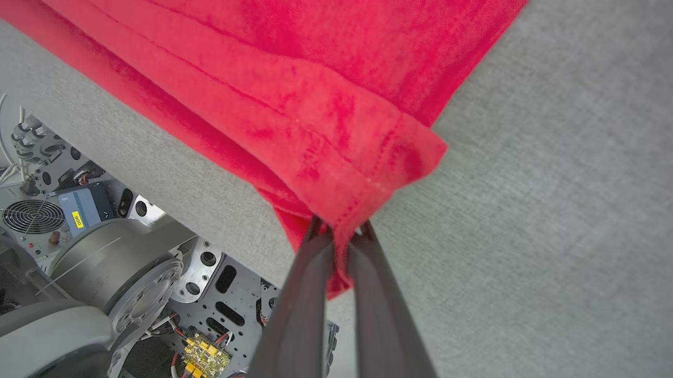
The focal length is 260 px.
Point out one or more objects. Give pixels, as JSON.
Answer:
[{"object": "fan", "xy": [31, 216]}]

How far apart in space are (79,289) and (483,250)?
1.382ft

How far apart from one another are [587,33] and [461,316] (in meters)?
0.129

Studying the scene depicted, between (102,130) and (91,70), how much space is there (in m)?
0.036

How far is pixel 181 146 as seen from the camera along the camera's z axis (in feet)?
0.470

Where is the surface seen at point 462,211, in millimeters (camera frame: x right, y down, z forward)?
(57, 12, 113)

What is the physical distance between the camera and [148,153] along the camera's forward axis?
0.151m

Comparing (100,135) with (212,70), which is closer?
(212,70)

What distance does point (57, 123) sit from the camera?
0.162m

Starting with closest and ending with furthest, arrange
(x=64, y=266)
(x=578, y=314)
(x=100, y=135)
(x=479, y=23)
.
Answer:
(x=479, y=23), (x=578, y=314), (x=100, y=135), (x=64, y=266)

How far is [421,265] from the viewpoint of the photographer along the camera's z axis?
12.5 cm

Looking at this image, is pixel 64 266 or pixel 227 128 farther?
pixel 64 266

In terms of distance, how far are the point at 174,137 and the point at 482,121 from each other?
154mm

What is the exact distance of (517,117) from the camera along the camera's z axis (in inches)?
3.84

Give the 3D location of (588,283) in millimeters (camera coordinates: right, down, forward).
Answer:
(112, 44, 108)

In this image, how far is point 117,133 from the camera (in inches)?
5.96

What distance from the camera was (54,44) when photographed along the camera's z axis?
5.34 inches

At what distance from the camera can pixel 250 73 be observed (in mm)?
110
